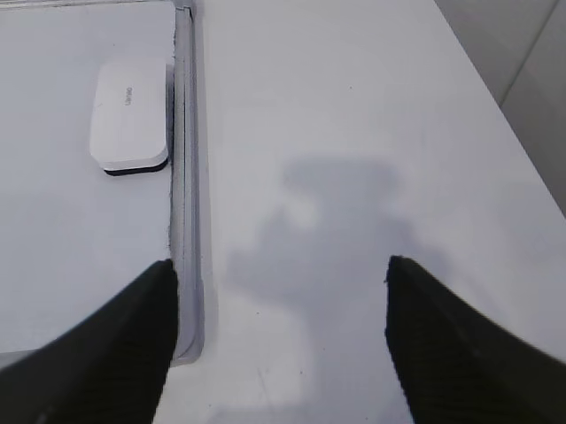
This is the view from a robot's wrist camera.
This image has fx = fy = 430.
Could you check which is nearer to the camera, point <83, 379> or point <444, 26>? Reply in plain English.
It's point <83, 379>.
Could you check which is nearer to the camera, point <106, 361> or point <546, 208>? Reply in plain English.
It's point <106, 361>.
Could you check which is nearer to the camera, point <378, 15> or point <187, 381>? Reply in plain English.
It's point <187, 381>.
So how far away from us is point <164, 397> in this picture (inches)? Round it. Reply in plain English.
Around 11 in.
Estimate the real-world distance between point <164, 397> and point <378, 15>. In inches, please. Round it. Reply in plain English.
It comes to 19 in.
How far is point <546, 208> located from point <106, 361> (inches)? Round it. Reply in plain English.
About 15 in apart.
